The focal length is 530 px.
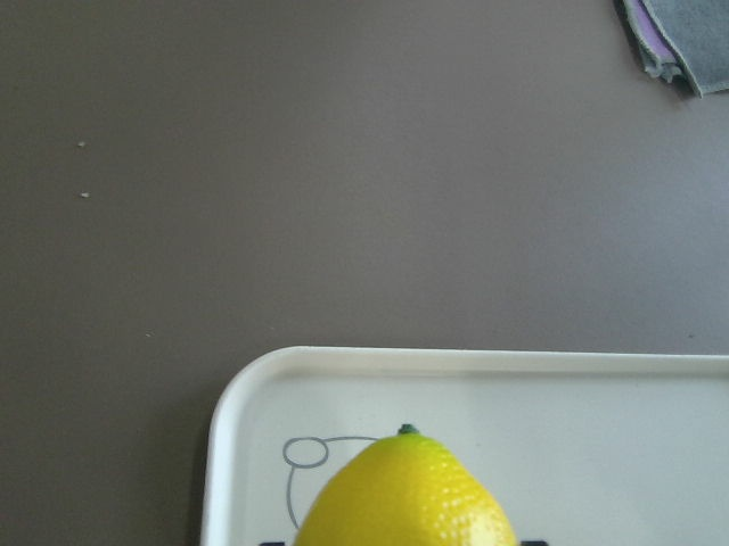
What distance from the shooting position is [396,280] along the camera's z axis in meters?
0.26

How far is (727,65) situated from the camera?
0.38 metres

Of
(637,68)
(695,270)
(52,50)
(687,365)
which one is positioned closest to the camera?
(52,50)

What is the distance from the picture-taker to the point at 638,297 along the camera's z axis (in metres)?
0.29

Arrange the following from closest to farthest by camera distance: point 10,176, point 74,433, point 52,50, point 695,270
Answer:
point 74,433 < point 10,176 < point 52,50 < point 695,270

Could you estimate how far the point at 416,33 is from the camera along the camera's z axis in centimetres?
31.8

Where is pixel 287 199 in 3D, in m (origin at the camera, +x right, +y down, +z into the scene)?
(-0.038, -0.037, 0.258)

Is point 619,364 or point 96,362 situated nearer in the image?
point 96,362

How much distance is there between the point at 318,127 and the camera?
10.90 inches

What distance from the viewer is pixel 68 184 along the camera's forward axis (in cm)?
23.3

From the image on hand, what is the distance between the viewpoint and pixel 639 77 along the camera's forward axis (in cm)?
35.8

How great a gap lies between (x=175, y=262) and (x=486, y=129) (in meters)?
0.19

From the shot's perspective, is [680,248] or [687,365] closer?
[687,365]

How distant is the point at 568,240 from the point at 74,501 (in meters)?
0.26

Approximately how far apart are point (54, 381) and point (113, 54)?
160mm

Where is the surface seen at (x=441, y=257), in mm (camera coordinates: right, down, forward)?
(39, -9, 270)

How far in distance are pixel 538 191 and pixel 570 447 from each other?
0.455 feet

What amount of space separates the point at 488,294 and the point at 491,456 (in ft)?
0.26

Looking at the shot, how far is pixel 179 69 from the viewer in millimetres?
267

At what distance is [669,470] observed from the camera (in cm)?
26.0

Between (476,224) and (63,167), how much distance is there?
200 mm

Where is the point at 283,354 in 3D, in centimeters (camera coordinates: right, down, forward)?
(-3.4, 3.2, 21.9)

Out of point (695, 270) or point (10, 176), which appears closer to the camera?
point (10, 176)
